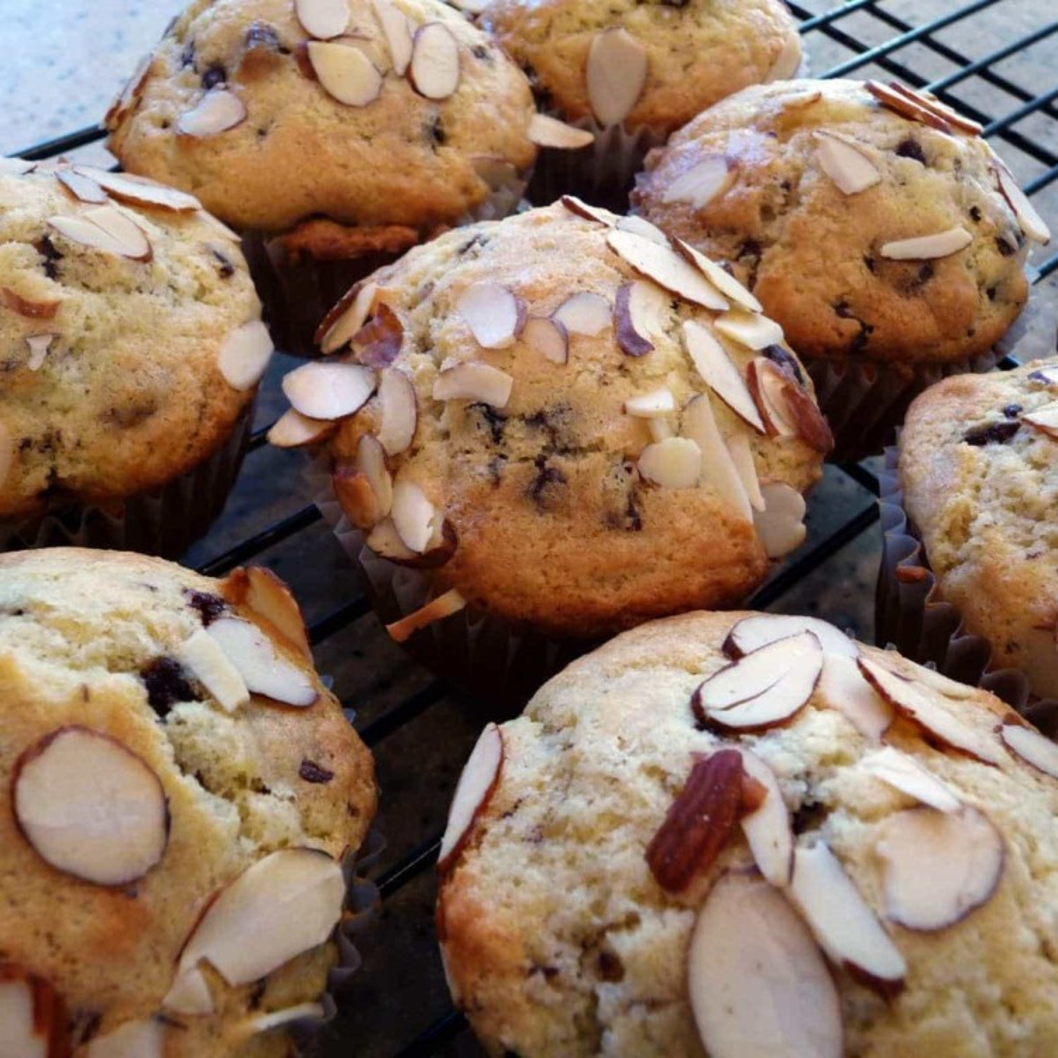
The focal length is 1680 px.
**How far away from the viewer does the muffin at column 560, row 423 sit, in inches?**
8.8 inches

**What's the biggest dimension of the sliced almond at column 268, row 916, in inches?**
0.8 inches

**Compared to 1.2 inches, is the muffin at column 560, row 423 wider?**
yes

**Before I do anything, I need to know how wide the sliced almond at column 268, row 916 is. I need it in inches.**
0.4 inches

